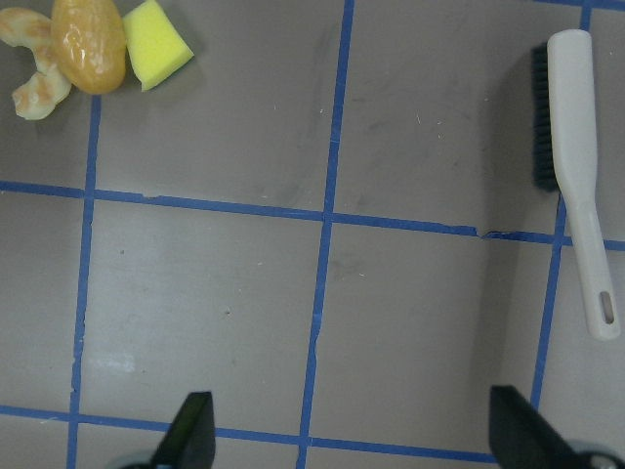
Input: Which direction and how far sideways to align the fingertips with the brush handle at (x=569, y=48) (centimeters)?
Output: right by 21
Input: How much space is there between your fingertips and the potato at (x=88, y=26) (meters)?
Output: 0.40
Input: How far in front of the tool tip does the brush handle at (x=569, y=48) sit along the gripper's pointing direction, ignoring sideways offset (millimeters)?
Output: 264
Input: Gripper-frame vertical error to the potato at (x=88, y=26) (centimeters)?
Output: up by 22
